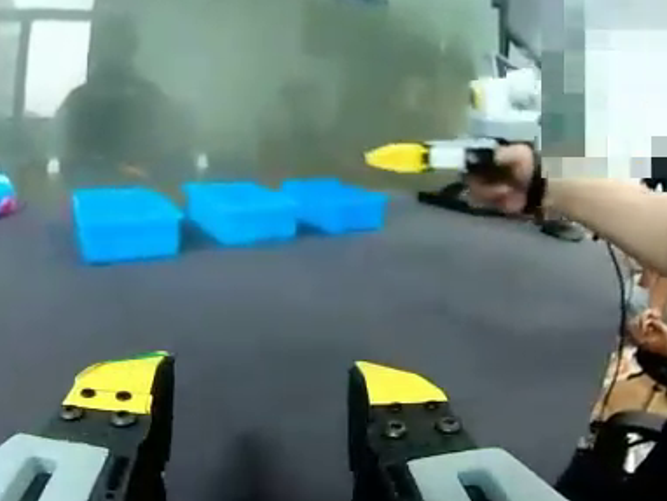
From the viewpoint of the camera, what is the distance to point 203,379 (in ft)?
0.711

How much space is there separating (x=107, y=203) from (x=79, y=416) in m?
0.459

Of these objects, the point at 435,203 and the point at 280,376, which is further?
the point at 435,203

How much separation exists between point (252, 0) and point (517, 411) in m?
0.785

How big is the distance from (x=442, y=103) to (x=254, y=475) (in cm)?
116.5

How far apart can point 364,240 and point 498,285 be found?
210 mm

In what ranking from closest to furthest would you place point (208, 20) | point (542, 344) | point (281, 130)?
point (542, 344)
point (208, 20)
point (281, 130)

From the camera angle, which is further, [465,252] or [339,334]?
[465,252]

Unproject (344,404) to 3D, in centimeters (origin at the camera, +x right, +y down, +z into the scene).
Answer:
(1.0, 9.5, 21.7)

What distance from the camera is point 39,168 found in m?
0.474

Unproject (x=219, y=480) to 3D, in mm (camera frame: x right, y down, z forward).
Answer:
(-48, 112, 147)

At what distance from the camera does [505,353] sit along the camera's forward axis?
28.3 centimetres

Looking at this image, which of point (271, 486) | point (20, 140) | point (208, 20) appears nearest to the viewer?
point (271, 486)

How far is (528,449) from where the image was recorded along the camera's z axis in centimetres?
17.9

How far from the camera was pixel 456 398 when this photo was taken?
0.749 feet

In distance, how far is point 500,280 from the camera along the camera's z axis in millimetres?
442

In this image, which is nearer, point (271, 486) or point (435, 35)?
point (271, 486)

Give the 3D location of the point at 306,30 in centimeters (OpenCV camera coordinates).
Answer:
(-4.5, -48.5, 71.9)

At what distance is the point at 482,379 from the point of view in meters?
0.249

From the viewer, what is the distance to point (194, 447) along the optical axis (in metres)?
0.163

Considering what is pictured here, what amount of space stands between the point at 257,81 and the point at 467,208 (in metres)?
0.546

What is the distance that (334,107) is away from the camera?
83.4 cm

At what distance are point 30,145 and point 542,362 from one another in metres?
0.754
